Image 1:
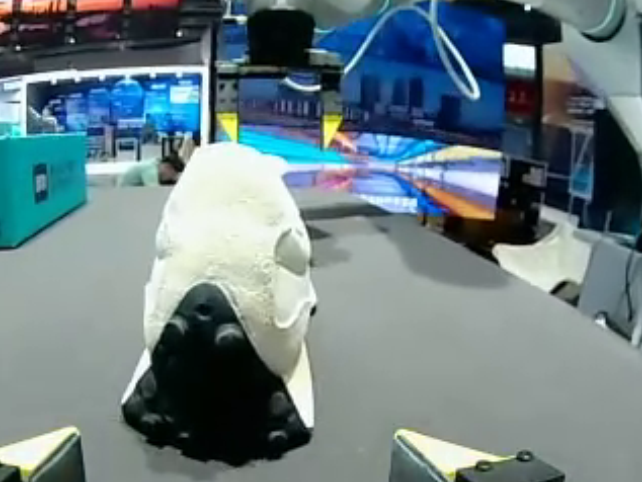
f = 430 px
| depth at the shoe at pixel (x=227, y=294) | 0.15 meters |
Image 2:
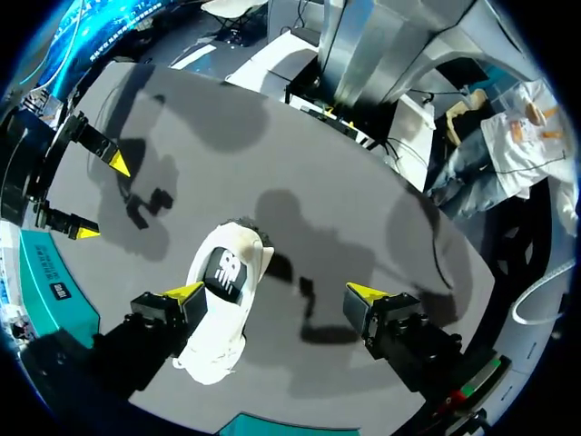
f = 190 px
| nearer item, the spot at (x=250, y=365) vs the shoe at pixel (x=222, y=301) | the shoe at pixel (x=222, y=301) |
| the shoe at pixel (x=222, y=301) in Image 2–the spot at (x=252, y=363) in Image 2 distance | 0.18 meters |
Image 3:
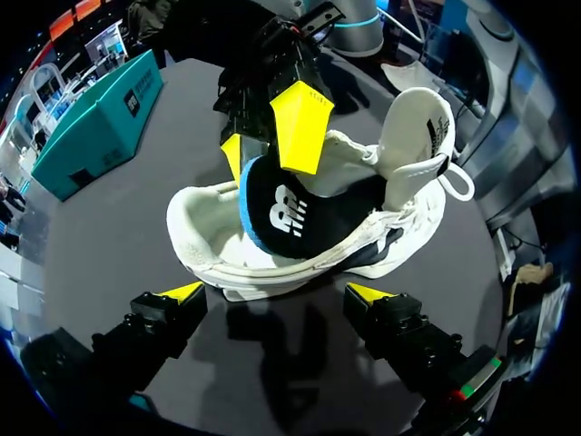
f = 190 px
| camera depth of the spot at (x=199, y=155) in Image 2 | 0.30 meters |
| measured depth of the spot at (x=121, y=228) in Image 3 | 0.21 meters |
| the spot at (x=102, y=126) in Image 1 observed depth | 5.00 meters |
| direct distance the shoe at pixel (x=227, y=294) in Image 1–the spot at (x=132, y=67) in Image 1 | 5.91 meters |
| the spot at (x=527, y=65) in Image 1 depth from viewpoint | 4.75 meters |
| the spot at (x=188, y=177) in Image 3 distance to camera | 0.25 meters |
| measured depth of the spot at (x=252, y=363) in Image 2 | 0.27 meters |
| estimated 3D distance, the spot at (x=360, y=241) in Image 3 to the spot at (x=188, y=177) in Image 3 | 0.24 meters |
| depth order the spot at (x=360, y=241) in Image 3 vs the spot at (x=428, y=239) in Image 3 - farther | the spot at (x=428, y=239) in Image 3 |
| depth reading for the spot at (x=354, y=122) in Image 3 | 0.30 meters |
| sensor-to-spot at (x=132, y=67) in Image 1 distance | 5.00 meters |
